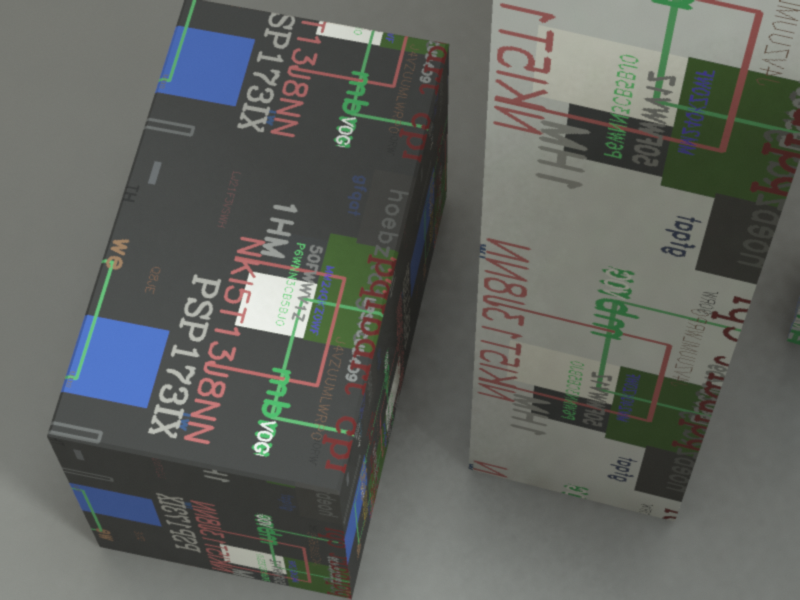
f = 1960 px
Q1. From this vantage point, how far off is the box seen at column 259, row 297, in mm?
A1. The camera's distance to the box seen at column 259, row 297 comes out to 437 mm.

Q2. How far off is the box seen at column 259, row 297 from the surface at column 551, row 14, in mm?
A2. Straight-line distance, the surface at column 551, row 14 to the box seen at column 259, row 297: 146 mm.

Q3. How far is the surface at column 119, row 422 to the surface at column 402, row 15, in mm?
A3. The estimated distance from the surface at column 402, row 15 to the surface at column 119, row 422 is 184 mm.

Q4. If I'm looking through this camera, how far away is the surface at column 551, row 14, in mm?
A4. The depth at the surface at column 551, row 14 is 309 mm.

